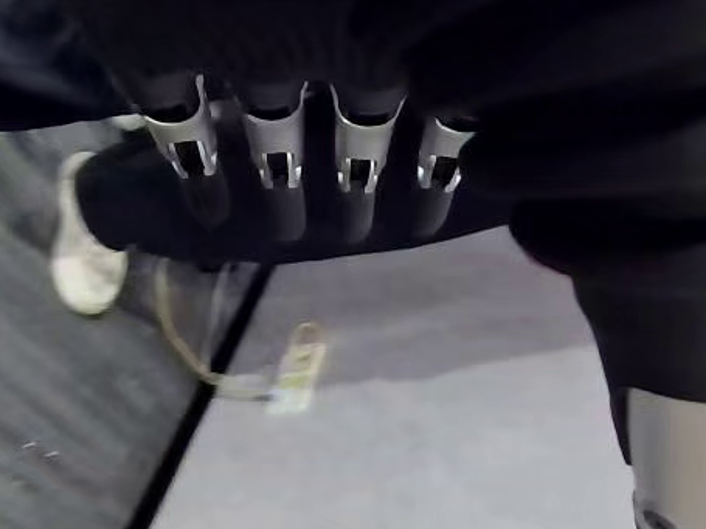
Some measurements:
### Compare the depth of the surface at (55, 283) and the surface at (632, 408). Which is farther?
The surface at (55, 283) is farther.

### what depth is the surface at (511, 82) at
The camera is 6.3 centimetres from the surface at (511, 82).

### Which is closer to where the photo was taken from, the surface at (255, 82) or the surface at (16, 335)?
The surface at (255, 82) is in front.

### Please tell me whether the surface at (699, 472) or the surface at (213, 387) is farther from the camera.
I think the surface at (213, 387).

